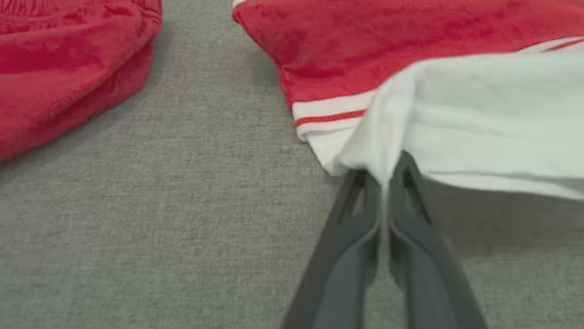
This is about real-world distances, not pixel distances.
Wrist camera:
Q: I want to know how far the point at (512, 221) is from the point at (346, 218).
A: 10.1 centimetres
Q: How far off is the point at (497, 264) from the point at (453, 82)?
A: 7.1 centimetres
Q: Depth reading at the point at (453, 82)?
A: 11.9 centimetres
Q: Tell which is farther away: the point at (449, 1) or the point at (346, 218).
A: The point at (449, 1)
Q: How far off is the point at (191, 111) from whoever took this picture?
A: 19.9 centimetres
